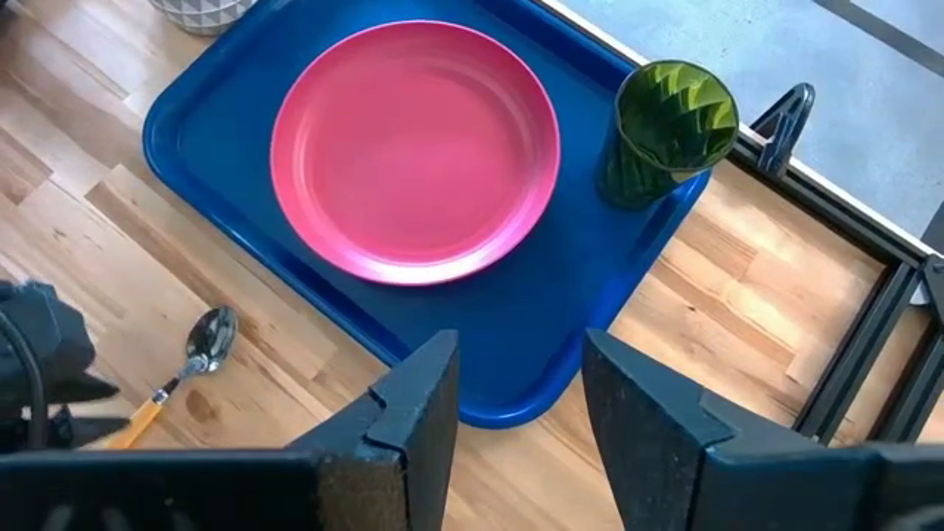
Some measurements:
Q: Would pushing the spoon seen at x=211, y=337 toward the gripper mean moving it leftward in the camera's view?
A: no
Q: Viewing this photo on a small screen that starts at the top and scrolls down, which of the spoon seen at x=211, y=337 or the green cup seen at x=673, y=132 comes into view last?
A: the spoon
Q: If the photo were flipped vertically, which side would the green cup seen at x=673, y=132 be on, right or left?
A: right
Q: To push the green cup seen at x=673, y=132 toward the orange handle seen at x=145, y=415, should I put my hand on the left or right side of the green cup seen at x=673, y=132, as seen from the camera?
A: right
